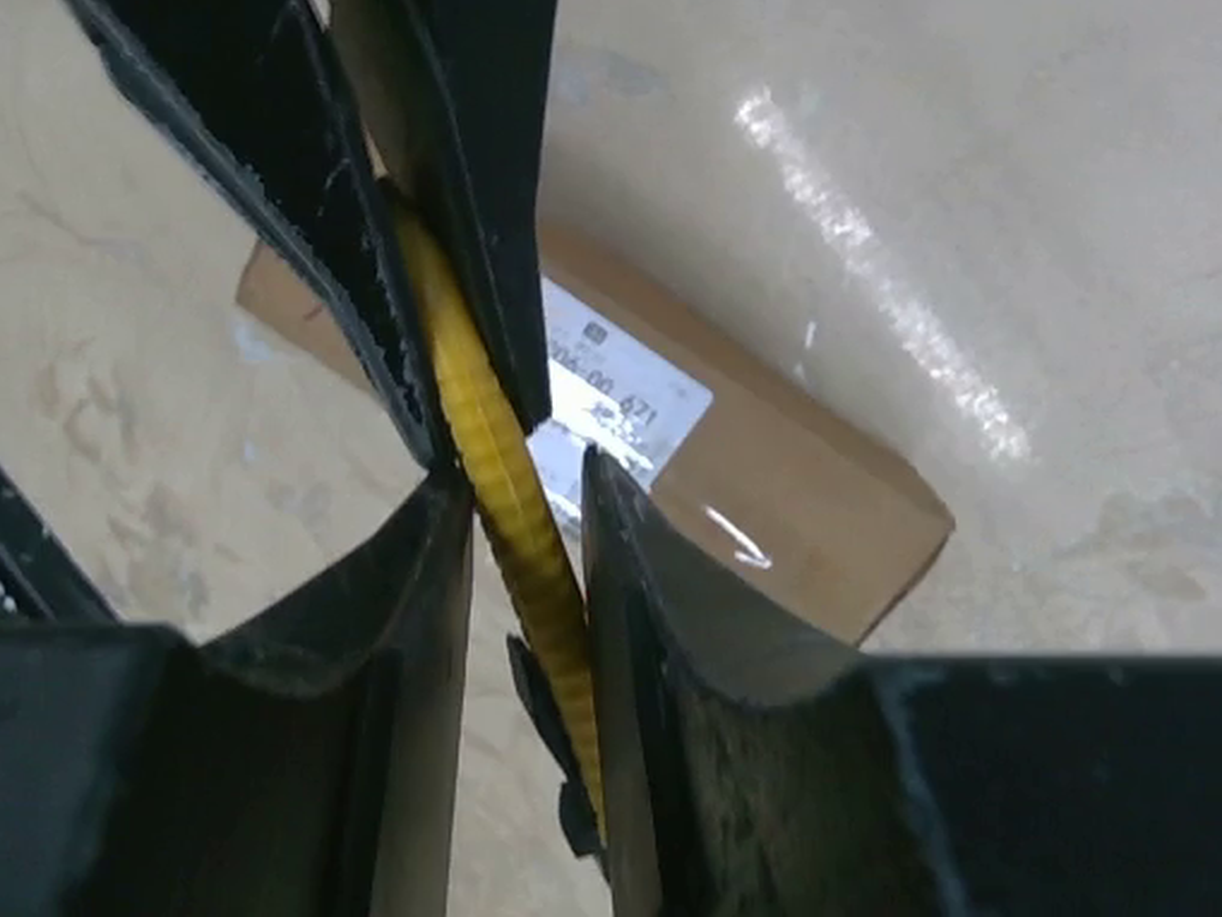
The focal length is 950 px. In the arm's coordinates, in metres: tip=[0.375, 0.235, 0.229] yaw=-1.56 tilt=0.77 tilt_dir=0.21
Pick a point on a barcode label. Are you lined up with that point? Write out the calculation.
Barcode label: at (627, 402)
Going straight down, the gripper lands at: (523, 468)
Gap right in the picture ≈ 0.003 m
Gap up in the picture ≈ -0.015 m (measured in the arm's xy plane; from this camera angle, the point appears above the landing spot)
Picture right, in the arm's axes = (cos(yaw), sin(yaw)) = (cos(-1.56), sin(-1.56)) = (0.011, -1.000)
Picture up, in the arm's axes = (-sin(yaw), cos(yaw)) = (1.000, 0.011)
Move = gap right * picture right + gap up * picture up = 0.003 * (0.011, -1.000) + (-0.015) * (1.000, 0.011) = (-0.015, -0.003) m
New position = tip + move = (0.375, 0.235) + (-0.015, -0.003) = (0.360, 0.232) m
Distance to move = sqrt((-0.015)^2 + (-0.003)^2) = 0.015 m
Lined up (within 0.02 m)? 0.015 < 0.02, so yes
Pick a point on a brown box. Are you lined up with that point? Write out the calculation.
Brown box: at (846, 526)
Going straight down, the gripper lands at: (523, 468)
Gap right in the picture ≈ 0.070 m
Gap up in the picture ≈ -0.051 m
Picture right, in the arm's axes = (cos(yaw), sin(yaw)) = (cos(-1.56), sin(-1.56)) = (0.011, -1.000)
Picture up, in the arm's axes = (-sin(yaw), cos(yaw)) = (1.000, 0.011)
Move = gap right * picture right + gap up * picture up = 0.070 * (0.011, -1.000) + (-0.051) * (1.000, 0.011) = (-0.050, -0.071) m
New position = tip + move = (0.375, 0.235) + (-0.050, -0.071) = (0.325, 0.164) m
Distance to move = sqrt((-0.050)^2 + (-0.071)^2) = 0.087 m
Lined up (within 0.02 m)? 0.087 >= 0.02, so no
